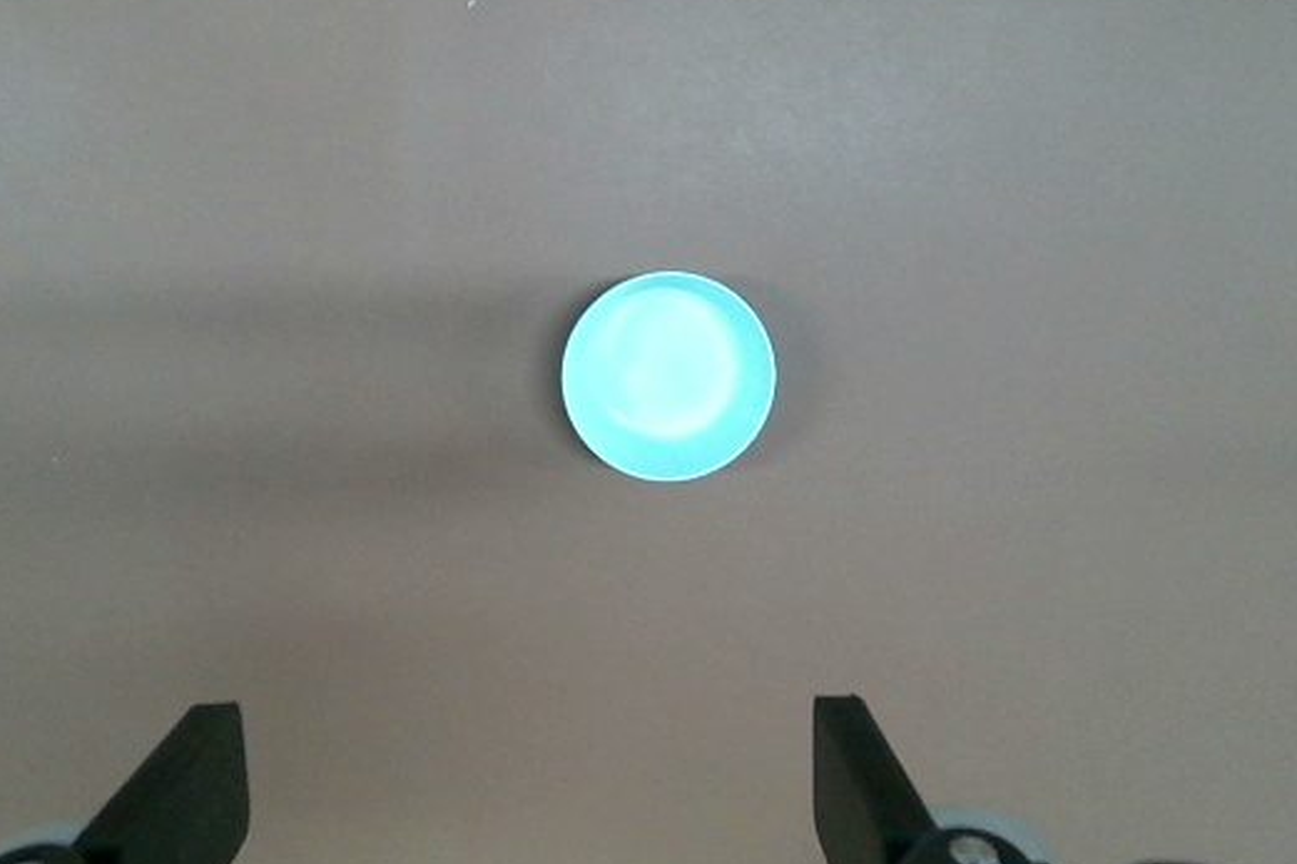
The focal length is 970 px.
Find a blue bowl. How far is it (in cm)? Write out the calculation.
Pixel: (668, 379)
Edge pixels: (561, 377), (777, 377)
Apparent span = 777 - 561 = 216 px
True span ~ 12.5 cm
Depth = focal length * true span / apparent span = 970 * 12.5 / 216 = 56.1 cm
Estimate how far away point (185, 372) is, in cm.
58.7
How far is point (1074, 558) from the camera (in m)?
0.602
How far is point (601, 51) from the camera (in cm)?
55.0
